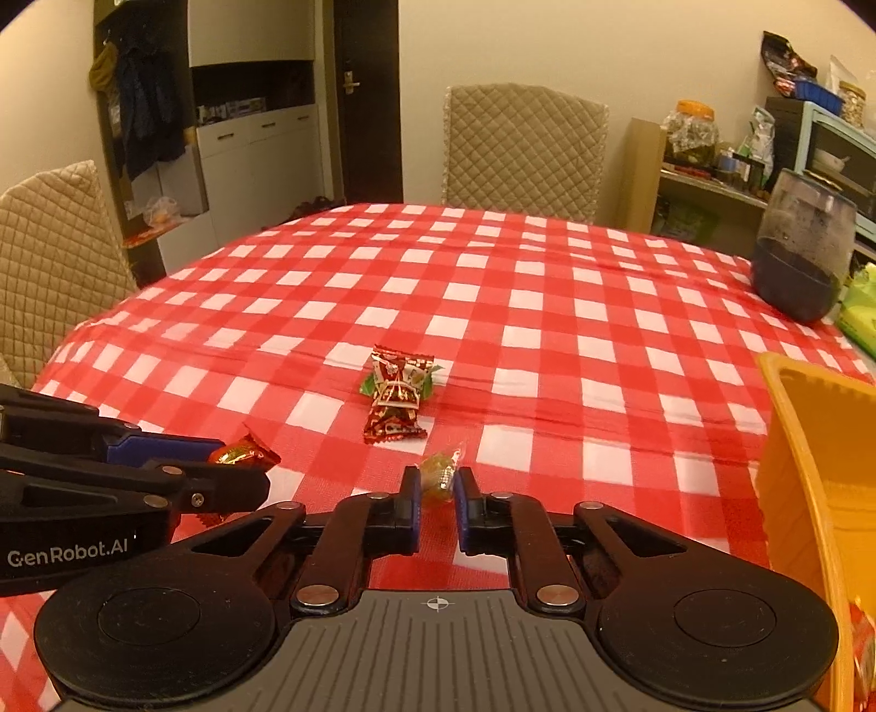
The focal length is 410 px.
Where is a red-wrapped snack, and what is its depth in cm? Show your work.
Position in the image: (399, 374)
Endpoints: (394, 440), (403, 351)
Size in the image = √((403 − 394)² + (440 − 351)²) = 89 px
Actual size ≈ 4.9 cm
Depth = focal length × actual size ÷ size in the image = 410 × 4.9 ÷ 89 = 22.6 cm
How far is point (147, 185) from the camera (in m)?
1.64
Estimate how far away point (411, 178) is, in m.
1.29
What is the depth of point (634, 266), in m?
0.40
